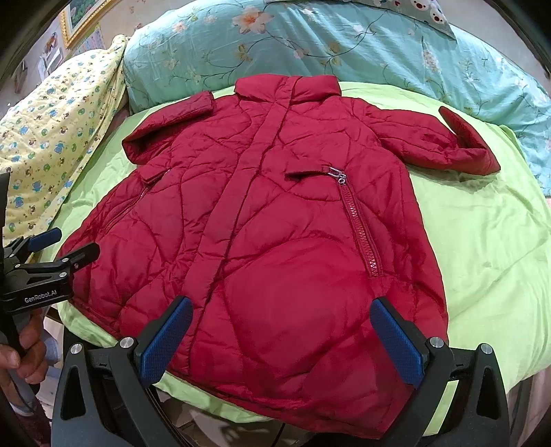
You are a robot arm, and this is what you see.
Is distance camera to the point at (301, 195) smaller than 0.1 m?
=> no
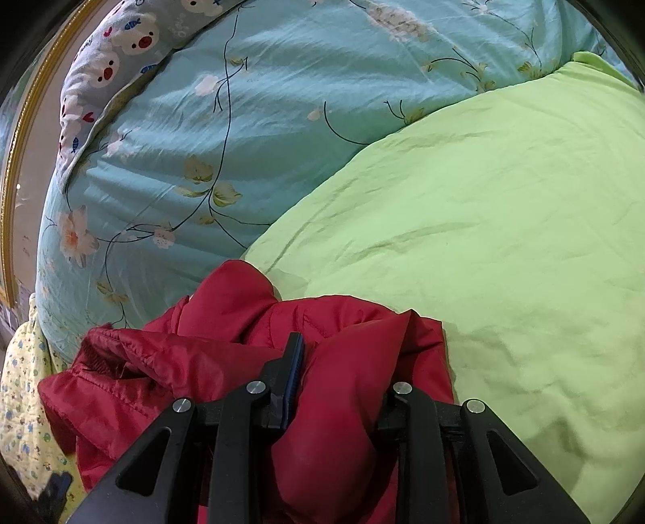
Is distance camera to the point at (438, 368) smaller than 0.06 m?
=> no
